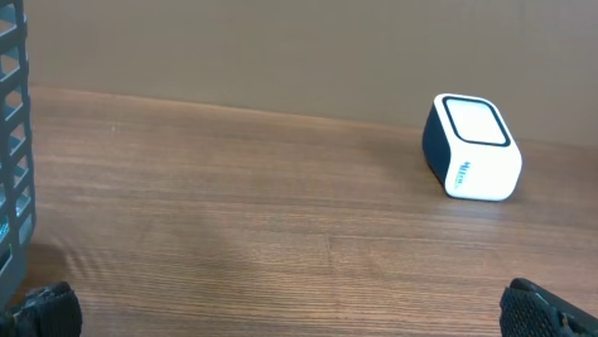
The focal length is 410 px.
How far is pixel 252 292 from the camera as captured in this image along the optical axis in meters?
0.325

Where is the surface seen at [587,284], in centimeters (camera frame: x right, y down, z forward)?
(27.3, 11.0, 39.1)

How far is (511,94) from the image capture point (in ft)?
2.097

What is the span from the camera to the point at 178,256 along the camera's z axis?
34.4cm

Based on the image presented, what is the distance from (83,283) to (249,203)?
16.8 cm

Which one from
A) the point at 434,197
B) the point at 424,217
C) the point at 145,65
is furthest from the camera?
the point at 145,65

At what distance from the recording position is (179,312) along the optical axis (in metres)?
0.299

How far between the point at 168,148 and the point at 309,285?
0.838ft

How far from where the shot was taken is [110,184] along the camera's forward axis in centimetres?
41.1

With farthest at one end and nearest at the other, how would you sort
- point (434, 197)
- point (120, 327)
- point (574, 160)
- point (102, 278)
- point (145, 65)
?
point (574, 160) > point (145, 65) > point (434, 197) > point (102, 278) > point (120, 327)

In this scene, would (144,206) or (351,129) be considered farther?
(351,129)

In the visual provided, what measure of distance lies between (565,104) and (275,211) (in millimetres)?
530

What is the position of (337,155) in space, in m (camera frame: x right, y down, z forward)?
(0.050, -0.017, 0.535)

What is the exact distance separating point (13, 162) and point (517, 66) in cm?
64.3

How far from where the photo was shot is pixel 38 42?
55.3 cm

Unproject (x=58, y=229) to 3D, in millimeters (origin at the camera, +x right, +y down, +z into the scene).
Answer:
(-208, 52, 350)

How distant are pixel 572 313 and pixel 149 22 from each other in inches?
22.91

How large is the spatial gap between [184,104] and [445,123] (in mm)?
366

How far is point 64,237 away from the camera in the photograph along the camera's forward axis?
342 millimetres

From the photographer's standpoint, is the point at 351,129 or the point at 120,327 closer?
the point at 120,327

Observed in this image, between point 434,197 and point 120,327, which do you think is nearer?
point 120,327

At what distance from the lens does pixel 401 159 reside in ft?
1.819

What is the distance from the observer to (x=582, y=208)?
514 millimetres
